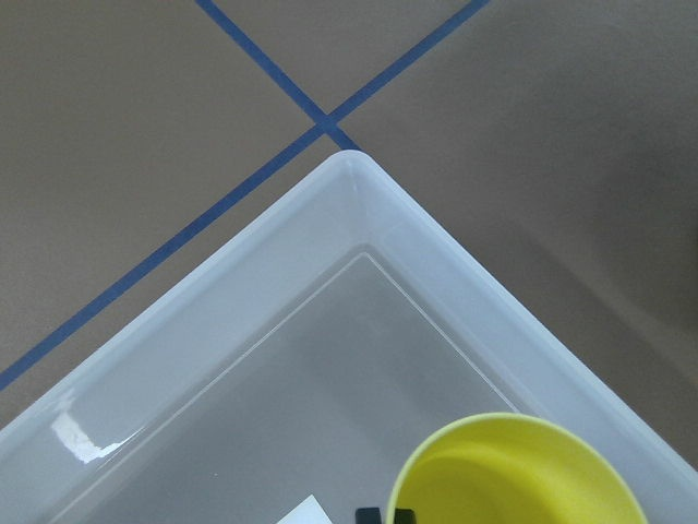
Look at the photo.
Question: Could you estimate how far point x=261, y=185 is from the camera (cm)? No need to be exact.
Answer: about 36 centimeters

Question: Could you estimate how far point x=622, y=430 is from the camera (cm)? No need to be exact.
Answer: about 21 centimeters

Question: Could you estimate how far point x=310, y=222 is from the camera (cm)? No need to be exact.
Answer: about 27 centimeters

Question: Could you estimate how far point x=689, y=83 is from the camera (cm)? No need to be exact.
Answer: about 35 centimeters

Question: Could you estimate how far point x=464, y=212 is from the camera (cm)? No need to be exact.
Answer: about 34 centimeters

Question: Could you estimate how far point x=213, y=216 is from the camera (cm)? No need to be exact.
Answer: about 35 centimeters

